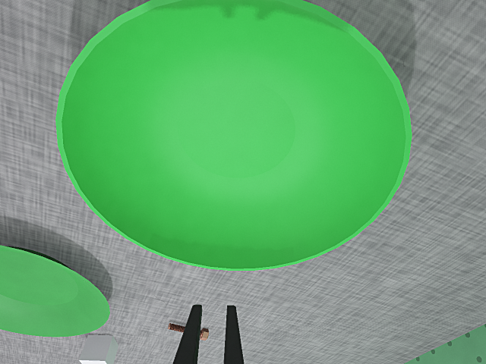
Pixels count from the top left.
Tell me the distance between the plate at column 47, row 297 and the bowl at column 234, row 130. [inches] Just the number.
12.6
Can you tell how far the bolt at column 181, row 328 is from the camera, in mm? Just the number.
426
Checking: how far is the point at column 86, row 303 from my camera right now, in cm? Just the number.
38.3
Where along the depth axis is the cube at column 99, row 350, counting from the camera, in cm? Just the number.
44.6
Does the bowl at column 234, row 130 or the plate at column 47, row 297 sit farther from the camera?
plate
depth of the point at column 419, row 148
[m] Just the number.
0.238
